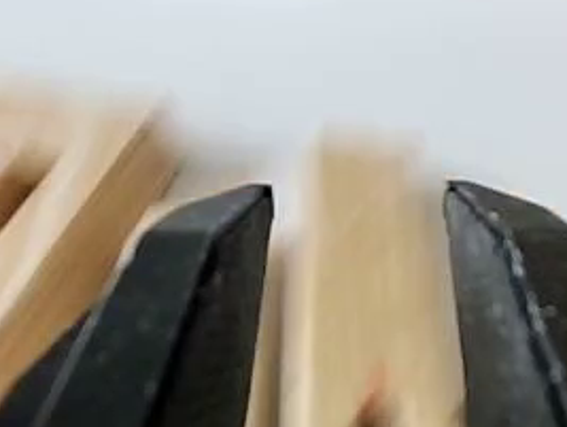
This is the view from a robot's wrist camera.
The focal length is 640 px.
> The spot at pixel x=402, y=387 is how far from the camera?
(A) 9cm (B) 23cm (C) 15cm
(C) 15cm
> From the viewpoint of this shot, is the spot at pixel x=359, y=177 under 40cm away?
(A) No (B) Yes
(B) Yes
> Camera distance of the spot at pixel x=5, y=334?
(A) 16cm (B) 29cm (C) 97cm (D) 53cm
(A) 16cm
> Tell me the distance from the viewpoint to the spot at pixel x=319, y=253.
(A) 17cm (B) 9cm
(A) 17cm
